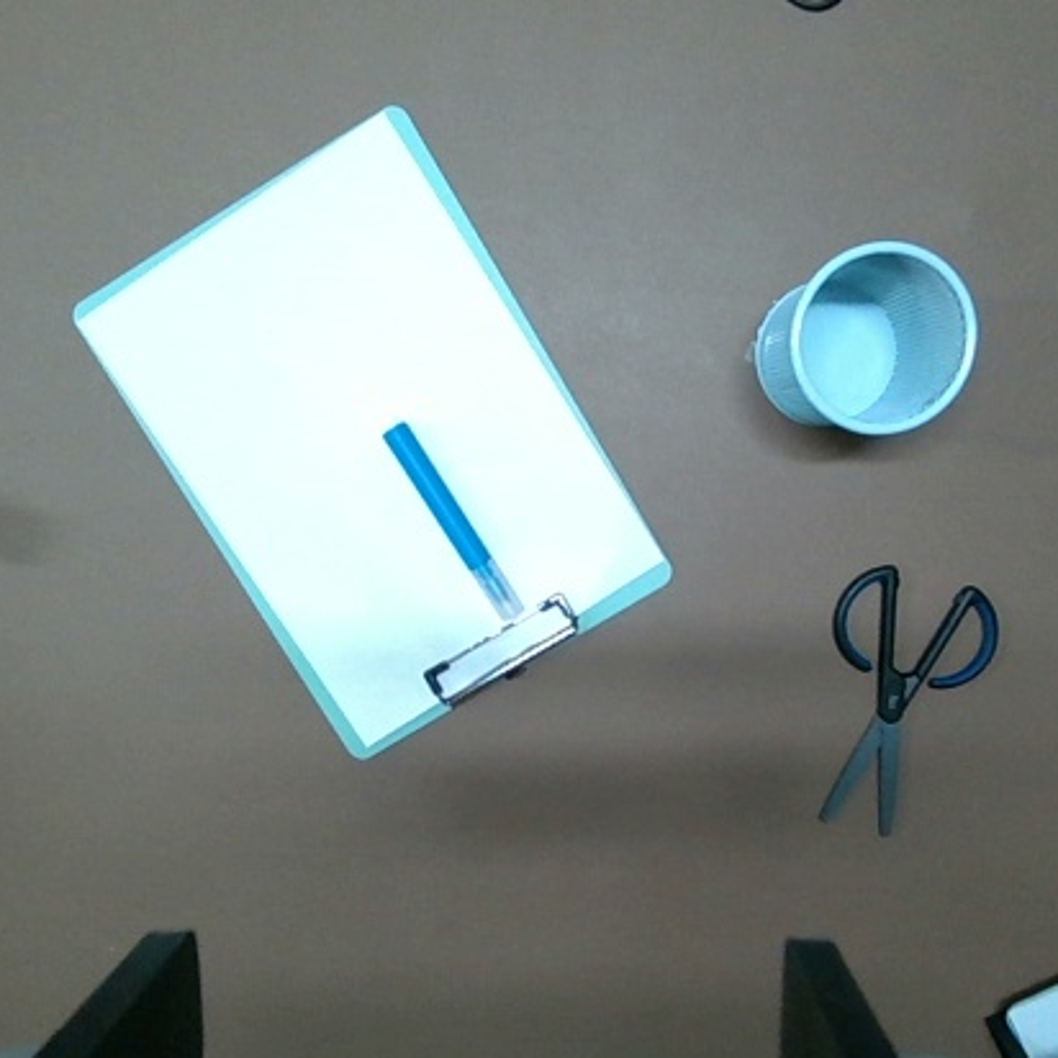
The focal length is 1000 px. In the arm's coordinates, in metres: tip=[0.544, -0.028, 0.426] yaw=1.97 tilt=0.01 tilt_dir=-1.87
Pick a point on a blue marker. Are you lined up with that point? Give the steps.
Blue marker: at (445, 514)
Where the gripper would land: (545, 626)
Offset right in the picture ≈ -0.056 m
Offset up in the picture ≈ 0.065 m
Picture right, in the arm's axes = (cos(yaw), sin(yaw)) = (cos(1.97), sin(1.97)) = (-0.389, 0.921)
Picture up, in the arm's axes = (-sin(yaw), cos(yaw)) = (-0.921, -0.389)
Move = offset right × picture right + offset up × picture up = -0.056 × (-0.389, 0.921) + 0.065 × (-0.921, -0.389) = (-0.038, -0.077) m
Target = tip + move = (0.544, -0.028) + (-0.038, -0.077) = (0.506, -0.105) m
Length of the move = √((-0.038)² + (-0.077)²) = 0.086 m
Lined up (within 0.02 m)? 0.086 ≥ 0.02, so no
